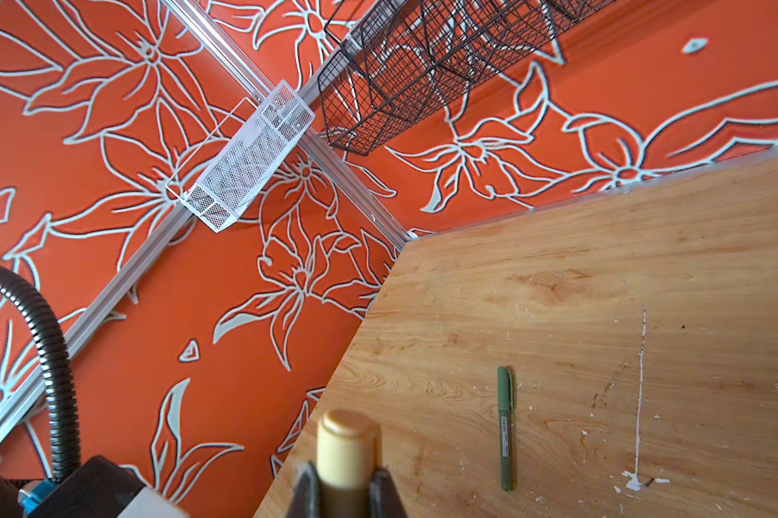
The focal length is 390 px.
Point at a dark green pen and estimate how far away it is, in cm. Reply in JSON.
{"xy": [505, 374], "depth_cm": 49.0}
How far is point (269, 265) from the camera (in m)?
0.83
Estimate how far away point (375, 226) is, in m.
0.98
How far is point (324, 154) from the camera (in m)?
0.91
